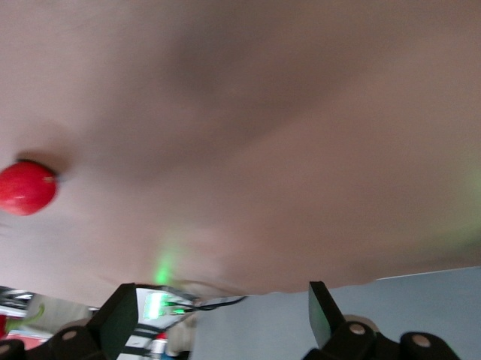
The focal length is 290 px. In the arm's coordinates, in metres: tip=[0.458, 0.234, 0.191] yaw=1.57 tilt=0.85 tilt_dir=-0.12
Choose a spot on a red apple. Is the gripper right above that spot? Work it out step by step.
Red apple: pixel (27, 183)
Going straight down, the gripper lands at: (254, 80)
Gap right in the image ≈ -0.303 m
Gap up in the image ≈ -0.153 m
Image right, in the arm's axes = (cos(yaw), sin(yaw)) = (cos(1.57), sin(1.57)) = (0.001, 1.000)
Image up, in the arm's axes = (-sin(yaw), cos(yaw)) = (-1.000, 0.001)
Move = gap right × image right + gap up × image up = -0.303 × (0.001, 1.000) + (-0.153) × (-1.000, 0.001) = (0.153, -0.303) m
Goal = tip + move = (0.458, 0.234) + (0.153, -0.303) = (0.611, -0.069) m
Distance to move = √(0.153² + (-0.303)²) = 0.339 m
Lined up (within 0.02 m)? 0.339 ≥ 0.02, so no
